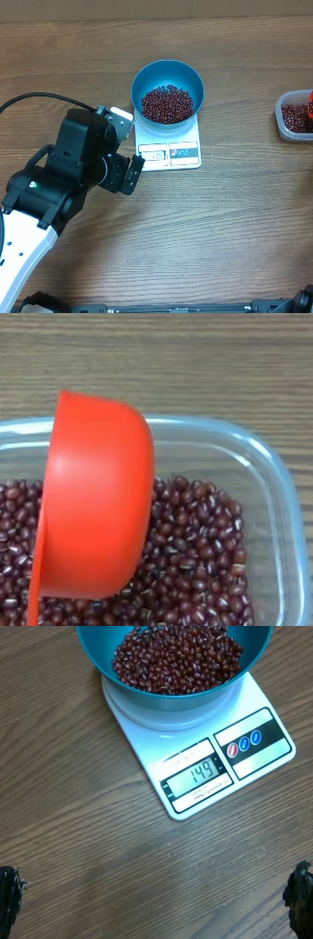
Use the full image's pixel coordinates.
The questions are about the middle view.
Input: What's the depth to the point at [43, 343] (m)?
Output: 0.324 metres from the camera.
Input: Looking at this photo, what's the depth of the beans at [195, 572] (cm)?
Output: It's 23.0 centimetres away.
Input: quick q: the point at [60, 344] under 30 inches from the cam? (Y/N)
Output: Y
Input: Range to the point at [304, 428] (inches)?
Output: Estimated at 12.1 inches.
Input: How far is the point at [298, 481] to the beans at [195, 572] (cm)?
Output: 9.6 centimetres or so.
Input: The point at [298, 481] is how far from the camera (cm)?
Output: Depth: 29.3 centimetres.
